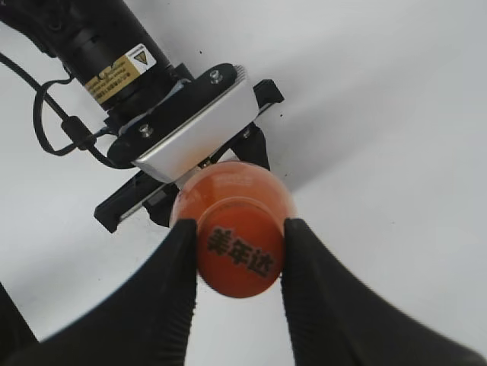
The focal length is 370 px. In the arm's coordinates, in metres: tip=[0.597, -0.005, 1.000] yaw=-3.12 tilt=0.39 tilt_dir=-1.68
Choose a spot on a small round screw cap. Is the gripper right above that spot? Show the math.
Small round screw cap: at (240, 258)
Going straight down, the gripper lands at: (241, 247)
Gap right in the image: about -0.001 m
Gap up in the image: about -0.001 m
Image right, in the arm's axes = (cos(yaw), sin(yaw)) = (cos(-3.12), sin(-3.12)) = (-1.000, -0.022)
Image up, in the arm's axes = (-sin(yaw), cos(yaw)) = (0.022, -1.000)
Move = gap right * image right + gap up * image up = -0.001 * (-1.000, -0.022) + (-0.001) * (0.022, -1.000) = (0.001, 0.001) m
Goal = tip + move = (0.597, -0.005) + (0.001, 0.001) = (0.598, -0.004) m
Length of the move = sqrt(0.001^2 + 0.001^2) = 0.001 m
Lined up (within 0.02 m)? 0.001 < 0.02, so yes
